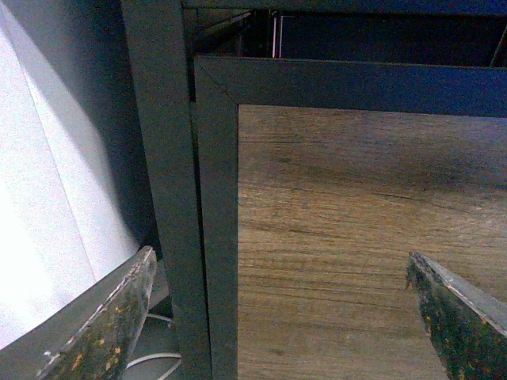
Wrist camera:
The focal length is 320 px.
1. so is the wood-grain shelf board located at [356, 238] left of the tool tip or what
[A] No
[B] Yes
A
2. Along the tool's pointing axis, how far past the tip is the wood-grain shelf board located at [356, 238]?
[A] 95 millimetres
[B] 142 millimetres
B
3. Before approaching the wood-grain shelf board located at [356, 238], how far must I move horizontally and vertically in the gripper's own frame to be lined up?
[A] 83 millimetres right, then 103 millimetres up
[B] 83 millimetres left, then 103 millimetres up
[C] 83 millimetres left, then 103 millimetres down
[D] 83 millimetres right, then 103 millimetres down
D
